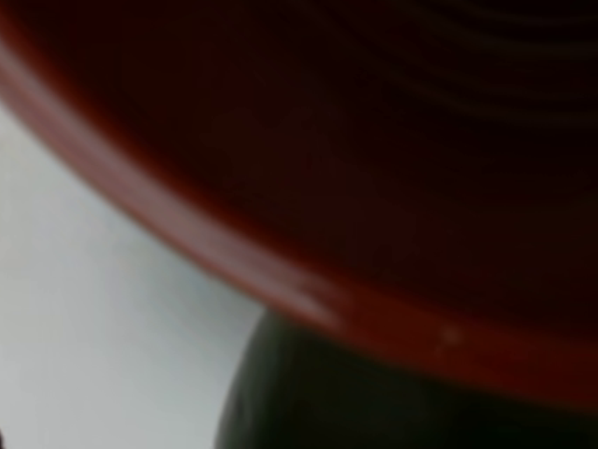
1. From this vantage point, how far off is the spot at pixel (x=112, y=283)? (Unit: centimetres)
15.2 centimetres.
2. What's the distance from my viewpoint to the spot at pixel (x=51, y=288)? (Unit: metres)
0.155 metres.
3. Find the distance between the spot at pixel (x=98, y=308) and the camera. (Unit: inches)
6.1 inches.
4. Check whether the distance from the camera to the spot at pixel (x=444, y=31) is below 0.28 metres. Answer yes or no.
Yes.
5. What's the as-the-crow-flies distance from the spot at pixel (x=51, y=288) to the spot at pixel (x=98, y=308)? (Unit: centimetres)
1.0 centimetres.
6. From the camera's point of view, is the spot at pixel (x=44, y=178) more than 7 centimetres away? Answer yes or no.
Yes.
